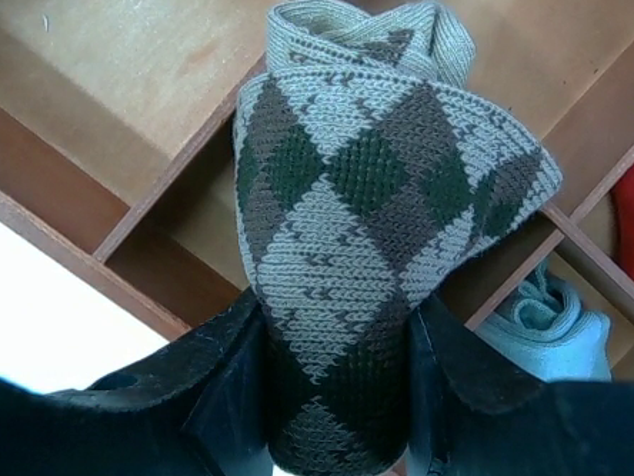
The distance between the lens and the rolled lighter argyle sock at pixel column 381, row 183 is 0.098 m.
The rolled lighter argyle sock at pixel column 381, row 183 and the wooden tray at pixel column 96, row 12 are 0.114 m apart.
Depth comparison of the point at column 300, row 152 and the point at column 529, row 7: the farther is the point at column 529, row 7.
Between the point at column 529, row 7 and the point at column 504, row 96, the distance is 0.028 m.
